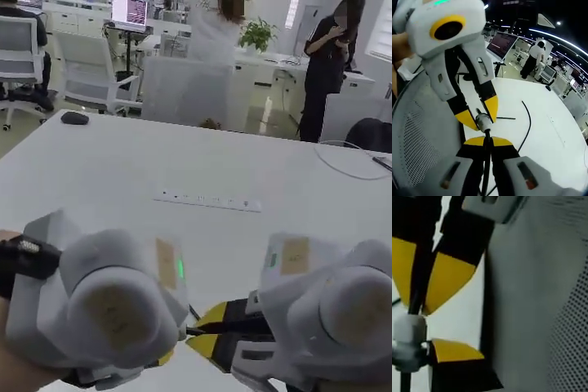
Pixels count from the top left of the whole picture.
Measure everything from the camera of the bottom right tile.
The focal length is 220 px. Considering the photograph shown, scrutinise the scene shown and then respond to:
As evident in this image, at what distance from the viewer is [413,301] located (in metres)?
0.12

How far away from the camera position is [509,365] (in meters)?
0.28

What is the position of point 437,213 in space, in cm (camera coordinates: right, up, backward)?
(-2.7, 4.3, -10.6)

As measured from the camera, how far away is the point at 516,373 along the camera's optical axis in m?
0.27

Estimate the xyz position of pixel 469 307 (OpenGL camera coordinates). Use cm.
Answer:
(-3.1, -2.0, -33.7)

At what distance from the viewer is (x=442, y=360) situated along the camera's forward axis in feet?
0.30

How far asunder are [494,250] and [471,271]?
25.4 centimetres

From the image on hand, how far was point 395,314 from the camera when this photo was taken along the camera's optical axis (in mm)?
341

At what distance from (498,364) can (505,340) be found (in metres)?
0.03

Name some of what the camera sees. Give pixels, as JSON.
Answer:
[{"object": "cable gland", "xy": [408, 338]}]

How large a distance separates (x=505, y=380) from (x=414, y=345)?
0.21 meters

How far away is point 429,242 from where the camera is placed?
0.11 metres

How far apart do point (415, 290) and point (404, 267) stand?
14mm

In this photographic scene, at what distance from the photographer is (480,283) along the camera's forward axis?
1.146 feet

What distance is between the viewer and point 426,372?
0.30m
